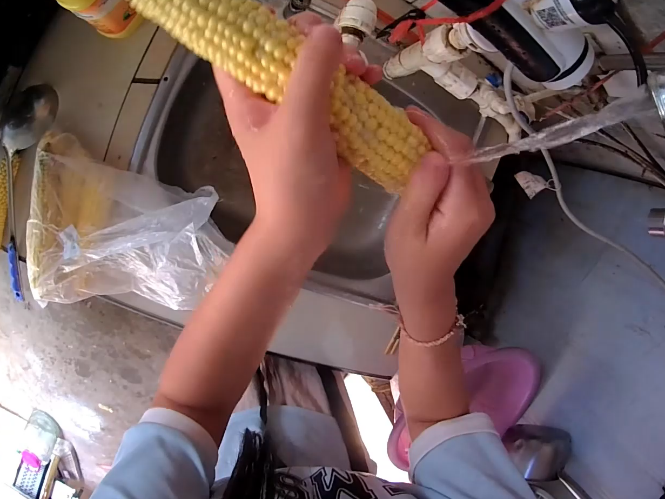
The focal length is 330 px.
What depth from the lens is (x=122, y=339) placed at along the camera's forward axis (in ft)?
3.84

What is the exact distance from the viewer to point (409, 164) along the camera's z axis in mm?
177

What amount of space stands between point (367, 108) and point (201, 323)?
176 millimetres

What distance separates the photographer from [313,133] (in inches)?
5.38

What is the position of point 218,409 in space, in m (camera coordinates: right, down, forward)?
(-0.094, 0.131, 0.239)

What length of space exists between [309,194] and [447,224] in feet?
0.26

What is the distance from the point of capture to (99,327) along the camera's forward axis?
1186 millimetres

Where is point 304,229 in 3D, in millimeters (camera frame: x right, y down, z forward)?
(-14, -10, 166)

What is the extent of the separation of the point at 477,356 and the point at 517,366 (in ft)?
0.62

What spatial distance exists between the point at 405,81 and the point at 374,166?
0.36 meters

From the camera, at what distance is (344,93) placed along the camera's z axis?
14.7 cm

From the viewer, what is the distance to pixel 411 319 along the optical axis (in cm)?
24.4

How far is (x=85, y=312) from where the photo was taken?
1.14 metres

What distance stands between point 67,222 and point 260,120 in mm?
381

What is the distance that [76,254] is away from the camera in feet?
1.10

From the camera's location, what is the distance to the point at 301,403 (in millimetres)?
493

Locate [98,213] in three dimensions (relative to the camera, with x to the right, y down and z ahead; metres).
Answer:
(-0.314, -0.045, 0.365)
